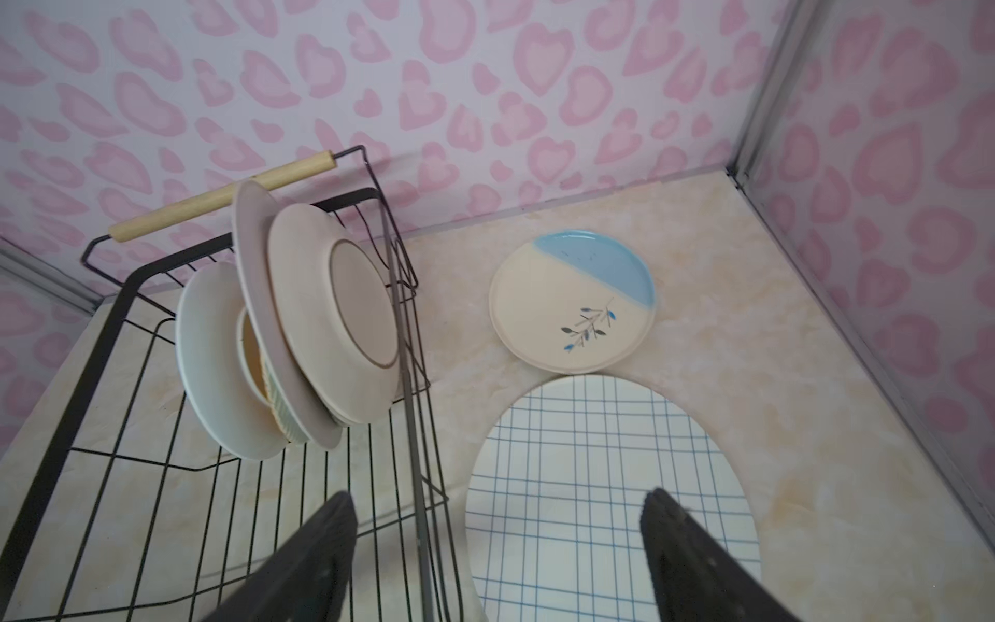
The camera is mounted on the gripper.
<question>Relative to the tall colour-blocked plate at [571, 288], is the gridded plate at [592, 441] up or down in the image?</question>
<answer>down</answer>
<question>I'm curious, is the tall colour-blocked plate at [571, 288] narrower than 10 centimetres?</question>
<answer>no</answer>
